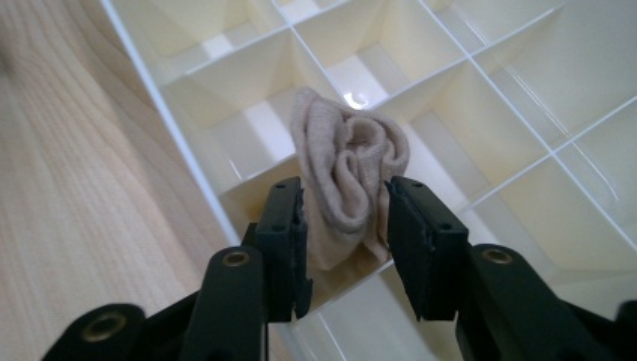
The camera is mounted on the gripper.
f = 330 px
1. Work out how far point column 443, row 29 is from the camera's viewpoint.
About 15.8 cm
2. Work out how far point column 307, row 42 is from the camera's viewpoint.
About 17.1 cm
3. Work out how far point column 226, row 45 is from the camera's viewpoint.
About 20.7 cm
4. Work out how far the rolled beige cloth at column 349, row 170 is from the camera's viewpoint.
About 10.1 cm
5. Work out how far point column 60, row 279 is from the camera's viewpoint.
About 16.4 cm
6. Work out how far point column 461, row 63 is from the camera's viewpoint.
About 15.4 cm
